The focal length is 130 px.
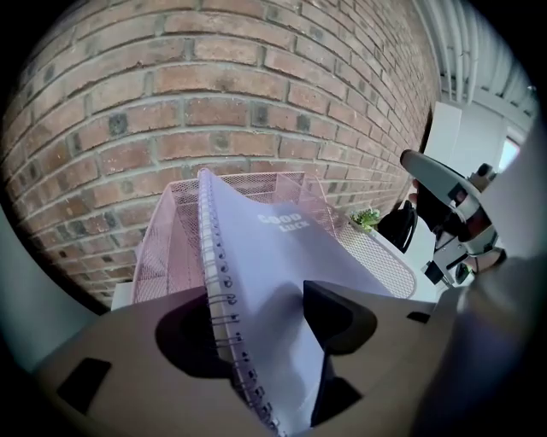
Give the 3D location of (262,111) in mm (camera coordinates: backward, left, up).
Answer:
(-206, 15, 209)

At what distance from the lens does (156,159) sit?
0.568 ft

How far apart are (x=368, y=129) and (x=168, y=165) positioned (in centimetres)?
60.1

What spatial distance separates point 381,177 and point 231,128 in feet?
2.60

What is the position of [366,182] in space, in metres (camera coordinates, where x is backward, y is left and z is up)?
(-0.522, -0.455, 0.178)

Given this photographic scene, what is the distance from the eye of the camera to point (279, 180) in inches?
11.70

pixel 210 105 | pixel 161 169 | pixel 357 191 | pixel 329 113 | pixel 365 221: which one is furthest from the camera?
pixel 357 191

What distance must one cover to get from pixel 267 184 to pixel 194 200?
0.17 metres

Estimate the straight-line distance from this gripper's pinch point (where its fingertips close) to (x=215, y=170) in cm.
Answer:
23.0

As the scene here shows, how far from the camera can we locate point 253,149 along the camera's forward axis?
0.806 ft

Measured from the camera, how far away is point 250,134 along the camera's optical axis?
0.739 ft

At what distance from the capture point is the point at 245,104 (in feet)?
0.61

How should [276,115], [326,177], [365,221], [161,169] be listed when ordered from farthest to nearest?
[365,221], [326,177], [276,115], [161,169]

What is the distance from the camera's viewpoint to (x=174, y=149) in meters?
0.18

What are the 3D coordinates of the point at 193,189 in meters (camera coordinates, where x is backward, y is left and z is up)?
(-0.229, 0.152, 0.060)

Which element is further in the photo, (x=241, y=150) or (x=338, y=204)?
(x=338, y=204)

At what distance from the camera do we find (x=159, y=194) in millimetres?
208

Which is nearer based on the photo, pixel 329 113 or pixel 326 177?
pixel 329 113

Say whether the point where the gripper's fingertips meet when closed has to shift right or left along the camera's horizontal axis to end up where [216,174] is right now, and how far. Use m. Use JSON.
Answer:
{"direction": "left", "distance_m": 0.117}

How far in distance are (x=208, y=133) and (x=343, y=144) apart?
1.215ft

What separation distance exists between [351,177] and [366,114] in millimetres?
237

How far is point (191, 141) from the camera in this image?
0.611ft

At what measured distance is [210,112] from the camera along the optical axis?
0.564 feet

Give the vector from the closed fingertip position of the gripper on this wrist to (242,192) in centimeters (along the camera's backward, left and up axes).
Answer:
(-17.8, 7.3, 11.5)

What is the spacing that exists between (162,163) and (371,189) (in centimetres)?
84.6

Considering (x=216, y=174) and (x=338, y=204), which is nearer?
(x=216, y=174)
